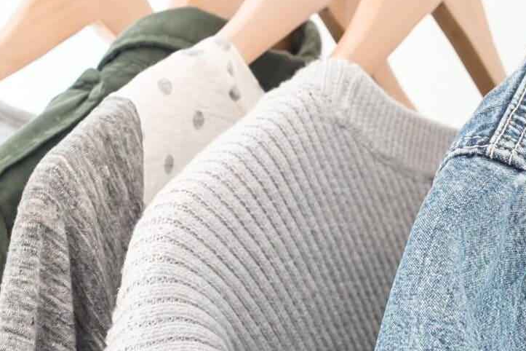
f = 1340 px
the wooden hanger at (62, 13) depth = 1.33 m
